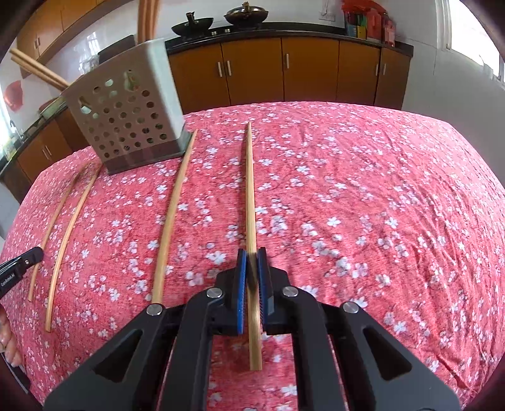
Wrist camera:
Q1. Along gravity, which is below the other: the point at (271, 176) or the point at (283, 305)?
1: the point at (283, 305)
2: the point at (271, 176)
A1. 2

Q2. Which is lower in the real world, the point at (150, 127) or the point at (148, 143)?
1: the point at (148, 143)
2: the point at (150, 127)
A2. 1

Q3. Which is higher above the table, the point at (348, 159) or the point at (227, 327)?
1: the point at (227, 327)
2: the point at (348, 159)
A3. 1

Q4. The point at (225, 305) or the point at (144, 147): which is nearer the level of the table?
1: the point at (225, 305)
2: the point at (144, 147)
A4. 2

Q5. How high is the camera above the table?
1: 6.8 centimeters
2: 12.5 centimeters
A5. 2

